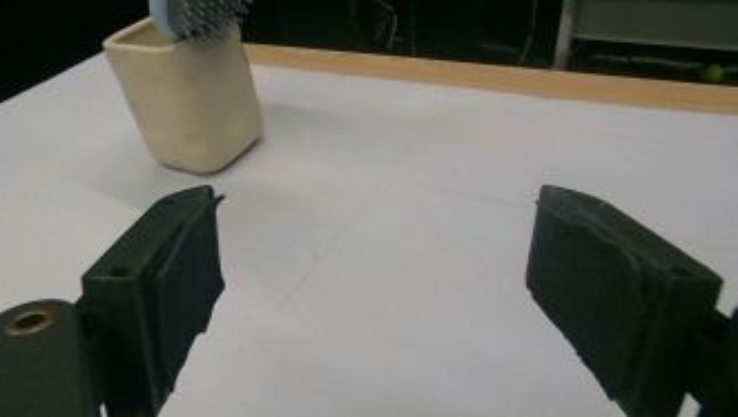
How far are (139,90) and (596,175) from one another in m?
0.324

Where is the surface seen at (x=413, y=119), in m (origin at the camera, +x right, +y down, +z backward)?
(0.037, -0.076, -0.418)

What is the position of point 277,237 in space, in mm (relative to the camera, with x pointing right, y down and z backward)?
(-60, 19, -315)

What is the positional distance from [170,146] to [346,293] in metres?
0.194

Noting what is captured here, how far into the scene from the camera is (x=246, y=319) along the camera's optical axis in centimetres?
26.5

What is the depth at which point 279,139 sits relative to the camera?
414 mm

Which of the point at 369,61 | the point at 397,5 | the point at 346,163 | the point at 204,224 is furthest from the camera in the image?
the point at 397,5

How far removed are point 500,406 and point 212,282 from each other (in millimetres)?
165

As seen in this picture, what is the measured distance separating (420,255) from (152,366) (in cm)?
23.0

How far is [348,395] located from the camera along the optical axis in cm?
22.5

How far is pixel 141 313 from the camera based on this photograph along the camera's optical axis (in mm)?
67

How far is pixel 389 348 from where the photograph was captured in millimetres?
242

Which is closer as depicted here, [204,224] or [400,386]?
[204,224]

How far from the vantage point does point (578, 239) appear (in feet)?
0.286

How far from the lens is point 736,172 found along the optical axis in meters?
0.322

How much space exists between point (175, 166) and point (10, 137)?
0.783 feet

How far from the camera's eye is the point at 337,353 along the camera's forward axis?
0.797ft

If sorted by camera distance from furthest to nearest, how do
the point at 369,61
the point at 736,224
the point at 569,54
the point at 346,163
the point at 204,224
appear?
1. the point at 569,54
2. the point at 369,61
3. the point at 346,163
4. the point at 736,224
5. the point at 204,224

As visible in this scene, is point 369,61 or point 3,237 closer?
point 3,237

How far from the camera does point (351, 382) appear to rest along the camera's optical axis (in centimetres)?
23.0

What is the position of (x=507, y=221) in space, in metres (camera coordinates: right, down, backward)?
(0.085, 0.008, -0.305)

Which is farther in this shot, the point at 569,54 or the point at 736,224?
the point at 569,54

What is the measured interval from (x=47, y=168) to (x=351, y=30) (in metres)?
1.654
